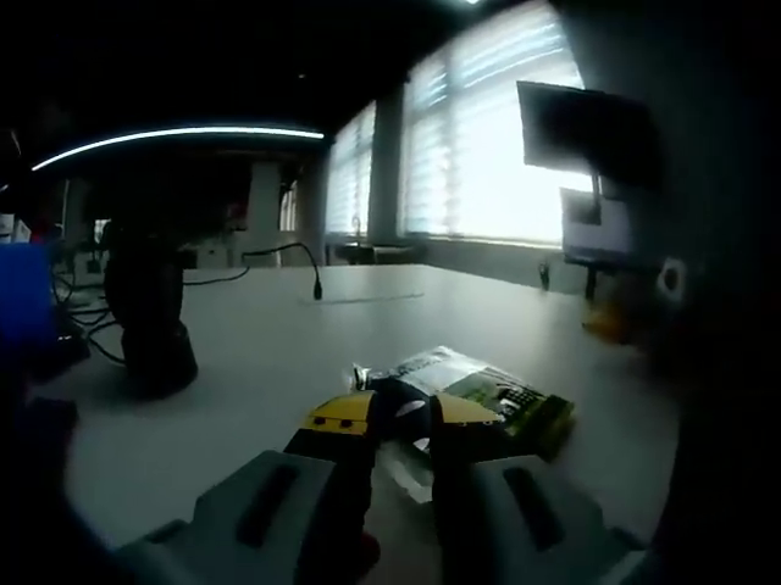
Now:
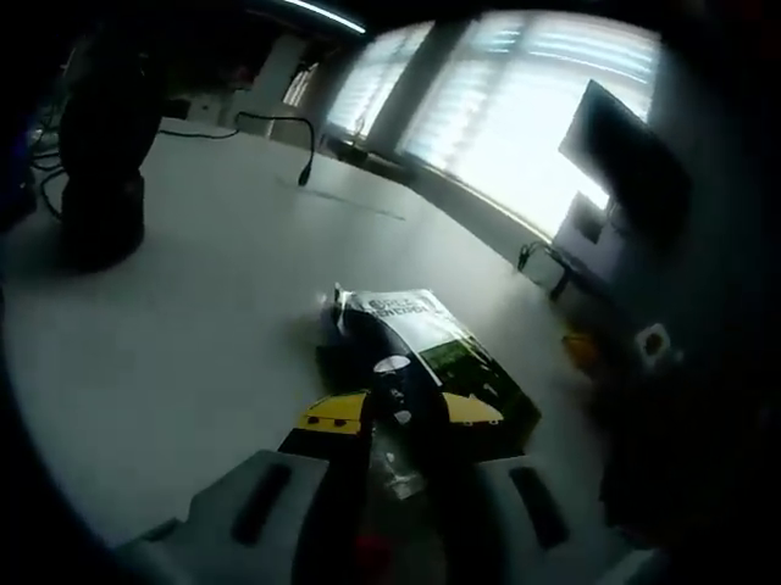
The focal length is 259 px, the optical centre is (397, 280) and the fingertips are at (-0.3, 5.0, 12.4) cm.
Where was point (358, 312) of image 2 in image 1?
[378, 380]
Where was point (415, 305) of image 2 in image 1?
[429, 360]
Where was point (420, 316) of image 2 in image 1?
[434, 366]
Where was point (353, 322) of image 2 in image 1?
[377, 388]
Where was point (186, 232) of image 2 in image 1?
[234, 359]
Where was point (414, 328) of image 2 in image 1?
[429, 377]
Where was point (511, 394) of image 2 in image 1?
[534, 401]
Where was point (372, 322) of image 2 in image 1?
[393, 383]
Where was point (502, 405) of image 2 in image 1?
[521, 413]
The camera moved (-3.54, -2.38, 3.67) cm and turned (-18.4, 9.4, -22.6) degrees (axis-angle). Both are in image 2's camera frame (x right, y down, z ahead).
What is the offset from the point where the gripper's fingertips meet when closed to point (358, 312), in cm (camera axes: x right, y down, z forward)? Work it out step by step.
Same point in image 1: (378, 380)
Lens distortion: too large to triangulate
Depth by eye ≈ 17.1 cm
Right of the camera = (x − centre x) × depth / focal length = (358 − 397) × 17.1 / 259 = -2.6 cm
Down from the camera = (y − centre y) × depth / focal length = (312 − 280) × 17.1 / 259 = 2.1 cm
Offset = (right, down, depth) − fingertips = (-2.6, 2.1, 17.1) − (-0.3, 5.0, 12.4) = (-2.3, -2.9, 4.7) cm
Between the fingers? no
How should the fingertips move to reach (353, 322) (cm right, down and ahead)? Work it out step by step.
Same point in image 1: (377, 388)
Lens distortion: too large to triangulate
Depth by eye ≈ 16.4 cm
Right of the camera = (x − centre x) × depth / focal length = (353 − 397) × 16.4 / 259 = -2.8 cm
Down from the camera = (y − centre y) × depth / focal length = (322 − 280) × 16.4 / 259 = 2.7 cm
Offset = (right, down, depth) − fingertips = (-2.8, 2.7, 16.4) − (-0.3, 5.0, 12.4) = (-2.5, -2.3, 4.0) cm
Between the fingers? no
